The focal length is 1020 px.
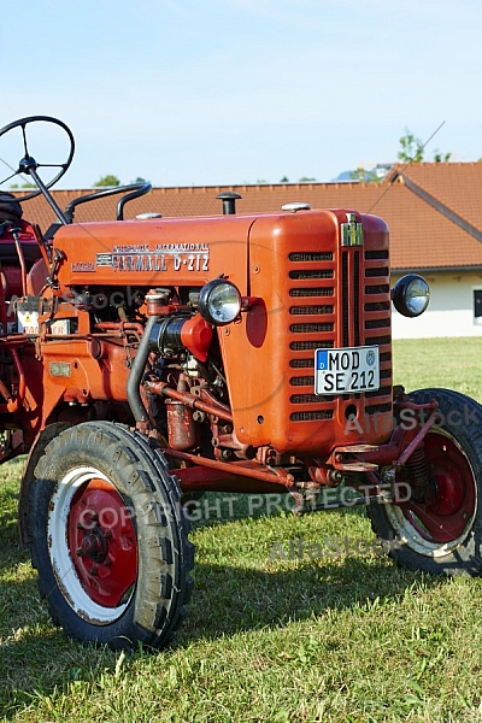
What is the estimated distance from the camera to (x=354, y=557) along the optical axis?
5.32m

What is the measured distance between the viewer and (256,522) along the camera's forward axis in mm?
6152

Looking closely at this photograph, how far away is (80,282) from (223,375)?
1040 millimetres

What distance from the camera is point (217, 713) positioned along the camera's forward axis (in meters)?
3.34

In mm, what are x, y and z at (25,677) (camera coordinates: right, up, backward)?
(-791, -1163, -3768)

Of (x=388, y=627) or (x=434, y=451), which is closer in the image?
(x=388, y=627)

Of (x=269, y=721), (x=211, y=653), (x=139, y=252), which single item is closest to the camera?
(x=269, y=721)

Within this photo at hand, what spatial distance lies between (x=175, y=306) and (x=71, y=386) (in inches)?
32.7

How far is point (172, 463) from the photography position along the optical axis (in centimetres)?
523

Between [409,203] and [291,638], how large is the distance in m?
28.5

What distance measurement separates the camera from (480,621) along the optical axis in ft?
13.6

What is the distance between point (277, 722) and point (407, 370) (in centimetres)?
1289

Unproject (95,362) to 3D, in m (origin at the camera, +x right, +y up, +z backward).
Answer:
(-0.69, 0.00, -4.89)

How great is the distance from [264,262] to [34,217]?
2657 cm

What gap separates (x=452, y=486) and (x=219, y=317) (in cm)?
168

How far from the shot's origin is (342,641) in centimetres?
397

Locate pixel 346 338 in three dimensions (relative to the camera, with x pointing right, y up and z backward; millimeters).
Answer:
(433, 97, -4211)

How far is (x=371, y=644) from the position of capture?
3.92 meters

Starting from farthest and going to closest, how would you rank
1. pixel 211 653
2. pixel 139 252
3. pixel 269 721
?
pixel 139 252
pixel 211 653
pixel 269 721

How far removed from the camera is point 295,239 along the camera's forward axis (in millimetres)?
4074

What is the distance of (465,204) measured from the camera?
102 feet

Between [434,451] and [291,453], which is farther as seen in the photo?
[434,451]
